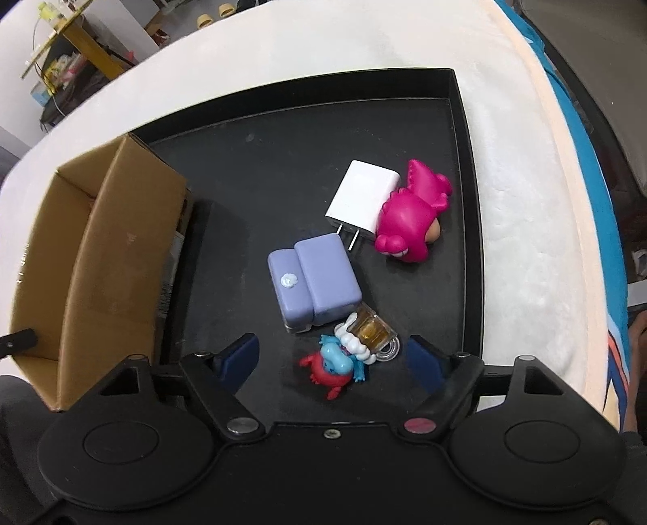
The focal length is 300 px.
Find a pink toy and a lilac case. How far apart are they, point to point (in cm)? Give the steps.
Pink toy: at (413, 214), depth ≈ 17.2 cm
Lilac case: at (313, 282), depth ≈ 16.7 cm
Difference across the image ≈ 7.1 cm
Depth difference = 17.2 − 16.7 = 0.5 cm
Total distance = √(difference across the image² + depth difference²) = √(7.1² + 0.5²) = 7.1 cm
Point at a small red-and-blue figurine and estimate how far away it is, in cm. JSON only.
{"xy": [336, 363], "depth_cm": 17.3}
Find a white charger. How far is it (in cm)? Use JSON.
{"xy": [366, 200], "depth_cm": 19.9}
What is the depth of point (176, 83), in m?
0.353
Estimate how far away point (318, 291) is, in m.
0.166
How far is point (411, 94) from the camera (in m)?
0.229
